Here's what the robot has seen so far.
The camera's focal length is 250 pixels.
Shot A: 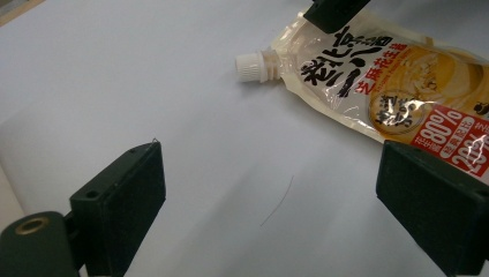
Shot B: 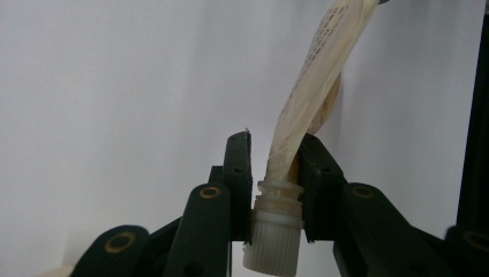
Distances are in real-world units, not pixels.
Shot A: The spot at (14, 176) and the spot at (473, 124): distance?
About 0.263 m, straight-line.
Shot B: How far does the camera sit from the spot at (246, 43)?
Somewhere near 0.234 m.
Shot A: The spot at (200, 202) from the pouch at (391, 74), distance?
My estimate is 0.125 m.
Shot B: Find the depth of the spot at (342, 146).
0.214 m, roughly.
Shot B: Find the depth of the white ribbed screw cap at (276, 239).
It's about 0.079 m away.
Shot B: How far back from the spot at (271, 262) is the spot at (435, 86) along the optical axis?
My estimate is 0.125 m.
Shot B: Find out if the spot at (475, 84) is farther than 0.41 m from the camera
no
